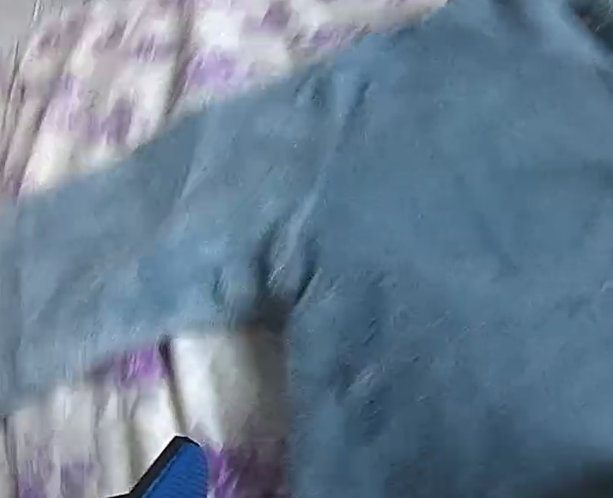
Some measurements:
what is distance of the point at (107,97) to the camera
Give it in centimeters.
About 34.1 cm.
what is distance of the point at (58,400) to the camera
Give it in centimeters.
About 18.0 cm.
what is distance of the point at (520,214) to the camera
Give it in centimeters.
About 16.8 cm.
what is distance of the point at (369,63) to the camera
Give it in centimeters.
About 25.8 cm.
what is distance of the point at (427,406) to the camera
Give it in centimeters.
About 12.8 cm.
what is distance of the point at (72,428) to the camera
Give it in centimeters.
About 17.4 cm.
